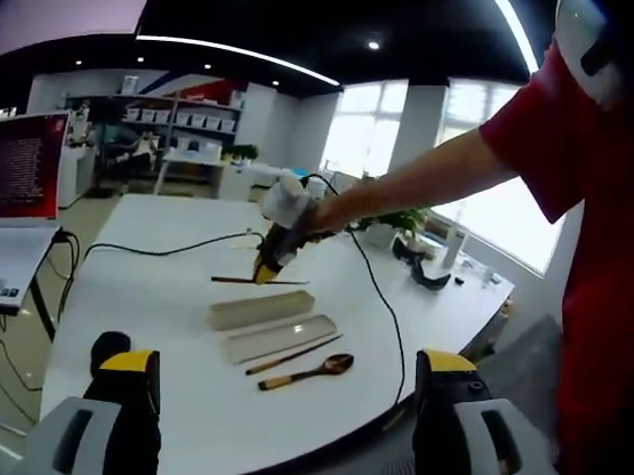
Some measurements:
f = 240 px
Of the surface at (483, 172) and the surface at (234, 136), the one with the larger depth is the surface at (234, 136).
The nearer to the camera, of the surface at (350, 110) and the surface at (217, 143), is the surface at (350, 110).
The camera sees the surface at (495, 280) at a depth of 130 cm.
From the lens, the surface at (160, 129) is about 424 cm away.
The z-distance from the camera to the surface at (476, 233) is 218 cm.
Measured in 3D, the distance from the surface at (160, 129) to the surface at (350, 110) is 414 cm.
